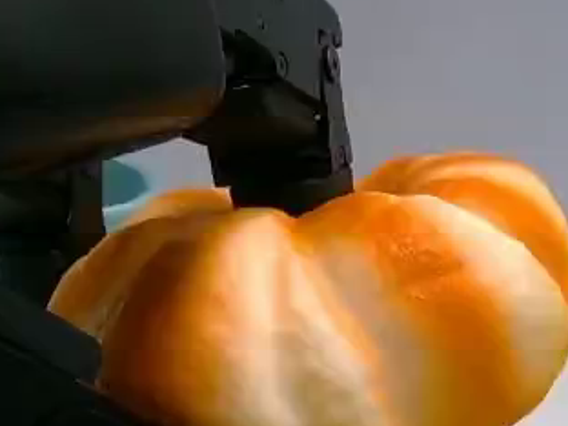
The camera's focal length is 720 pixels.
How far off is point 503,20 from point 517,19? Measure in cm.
The real-world distance between point 517,19 and point 503,20 is approximately 0.8 centimetres.

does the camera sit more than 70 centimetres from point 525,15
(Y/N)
N.

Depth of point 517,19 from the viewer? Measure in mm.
Measured from the camera, point 517,19 is 452 millimetres away.

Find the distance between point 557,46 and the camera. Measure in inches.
The z-distance from the camera to point 557,46 is 18.0 inches.

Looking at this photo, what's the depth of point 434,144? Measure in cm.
The distance between the lens and point 434,144 is 48.4 centimetres.

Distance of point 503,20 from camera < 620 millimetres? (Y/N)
Y.

